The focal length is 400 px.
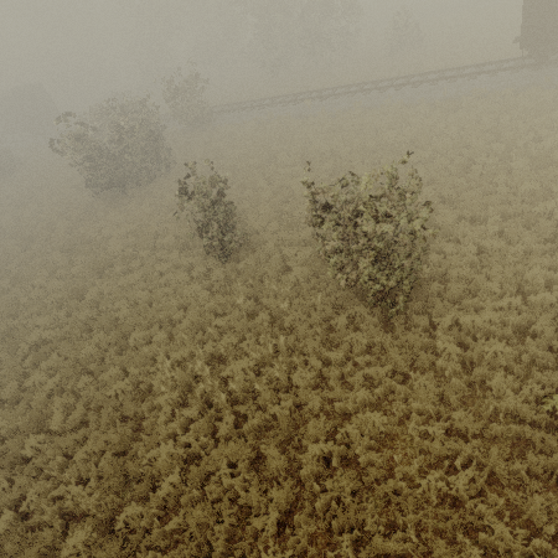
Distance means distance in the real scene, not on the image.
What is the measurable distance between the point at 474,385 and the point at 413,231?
13.1 feet

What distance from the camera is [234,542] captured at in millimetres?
7051

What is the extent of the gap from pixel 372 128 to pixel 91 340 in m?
16.6

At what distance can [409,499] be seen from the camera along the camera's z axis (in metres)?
6.15

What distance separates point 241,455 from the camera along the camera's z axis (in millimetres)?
8213

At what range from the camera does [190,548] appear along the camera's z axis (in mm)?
7036

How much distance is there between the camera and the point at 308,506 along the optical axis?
7.13 metres

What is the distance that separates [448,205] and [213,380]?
31.5 ft

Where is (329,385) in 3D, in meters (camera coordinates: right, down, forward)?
(1.21, 2.54, 9.09)

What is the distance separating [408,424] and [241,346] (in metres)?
5.00

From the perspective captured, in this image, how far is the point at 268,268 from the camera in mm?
12998

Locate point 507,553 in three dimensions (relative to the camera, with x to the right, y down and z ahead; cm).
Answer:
(353, 424, 537)

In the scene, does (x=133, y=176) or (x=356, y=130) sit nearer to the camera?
(x=356, y=130)

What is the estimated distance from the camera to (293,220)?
16.4m

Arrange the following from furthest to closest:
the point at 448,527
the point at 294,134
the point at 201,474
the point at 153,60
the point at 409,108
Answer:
1. the point at 153,60
2. the point at 294,134
3. the point at 409,108
4. the point at 201,474
5. the point at 448,527

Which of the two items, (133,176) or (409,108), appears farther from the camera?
(133,176)

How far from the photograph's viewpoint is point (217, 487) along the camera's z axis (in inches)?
314

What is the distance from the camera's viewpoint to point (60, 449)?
999cm

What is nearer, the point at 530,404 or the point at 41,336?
the point at 530,404

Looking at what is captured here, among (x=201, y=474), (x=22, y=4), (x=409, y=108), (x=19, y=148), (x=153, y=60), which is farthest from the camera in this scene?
(x=22, y=4)

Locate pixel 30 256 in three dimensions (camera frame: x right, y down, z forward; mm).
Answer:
(-12365, -970, 21526)
